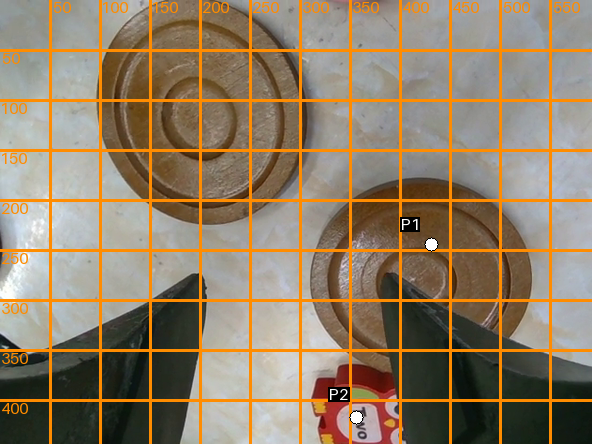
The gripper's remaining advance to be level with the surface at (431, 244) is 43 millimetres.
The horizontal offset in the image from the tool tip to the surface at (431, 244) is 67 millimetres to the right.
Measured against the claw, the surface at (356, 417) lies right.
